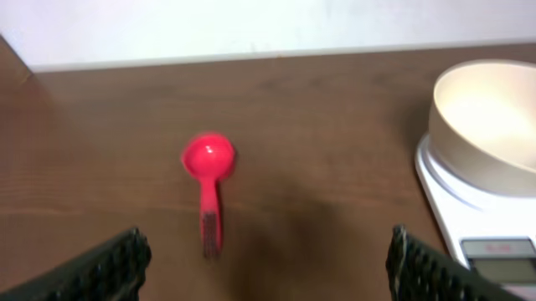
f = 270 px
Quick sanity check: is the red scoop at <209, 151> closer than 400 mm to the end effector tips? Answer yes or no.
Yes.

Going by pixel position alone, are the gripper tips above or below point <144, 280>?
Above.

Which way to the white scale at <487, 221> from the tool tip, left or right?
Right.

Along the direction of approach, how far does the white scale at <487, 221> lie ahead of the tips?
14.1 cm.

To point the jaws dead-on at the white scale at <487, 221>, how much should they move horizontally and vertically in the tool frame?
21.7 cm to the right and 11.0 cm down.

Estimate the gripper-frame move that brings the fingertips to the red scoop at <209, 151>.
8.2 cm to the left, 9.1 cm down and 25.9 cm forward.

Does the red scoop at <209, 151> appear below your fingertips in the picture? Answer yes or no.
No.

